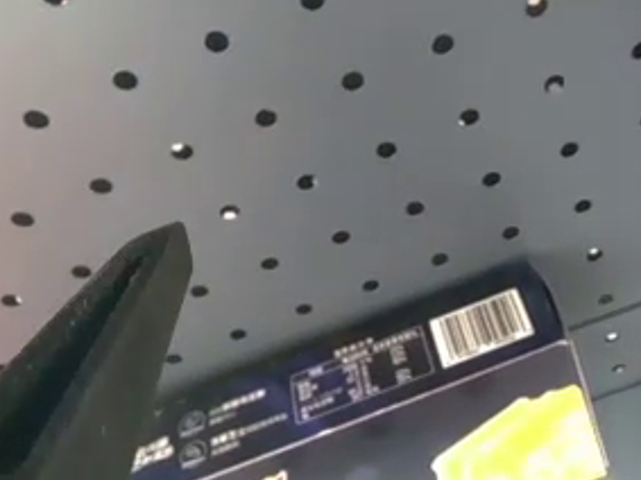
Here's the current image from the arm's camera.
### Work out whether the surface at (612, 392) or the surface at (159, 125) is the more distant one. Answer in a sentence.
Of the surface at (612, 392) and the surface at (159, 125), the more remote from the camera is the surface at (612, 392).

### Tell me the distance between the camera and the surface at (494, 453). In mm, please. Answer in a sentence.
Looking through the camera, the surface at (494, 453) is about 252 millimetres away.

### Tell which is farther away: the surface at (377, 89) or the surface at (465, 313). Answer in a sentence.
Between the surface at (377, 89) and the surface at (465, 313), the object deeper in the scene is the surface at (465, 313).

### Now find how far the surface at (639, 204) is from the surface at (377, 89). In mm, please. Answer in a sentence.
The surface at (377, 89) and the surface at (639, 204) sit about 100 millimetres from each other.

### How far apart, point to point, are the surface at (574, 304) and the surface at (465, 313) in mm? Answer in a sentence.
The Euclidean distance from the surface at (574, 304) to the surface at (465, 313) measures 54 millimetres.

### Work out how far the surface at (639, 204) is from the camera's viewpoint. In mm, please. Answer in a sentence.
From where the picture was taken, the surface at (639, 204) is about 238 millimetres away.

